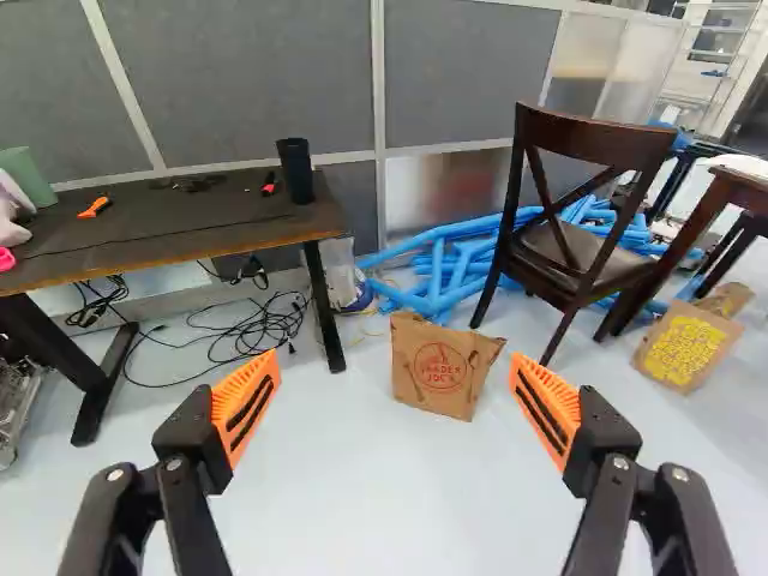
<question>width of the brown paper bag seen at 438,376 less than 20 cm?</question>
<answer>No.</answer>
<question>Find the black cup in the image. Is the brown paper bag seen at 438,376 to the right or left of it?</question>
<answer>right</answer>
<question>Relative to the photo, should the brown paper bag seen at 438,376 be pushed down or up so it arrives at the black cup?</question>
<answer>up</answer>
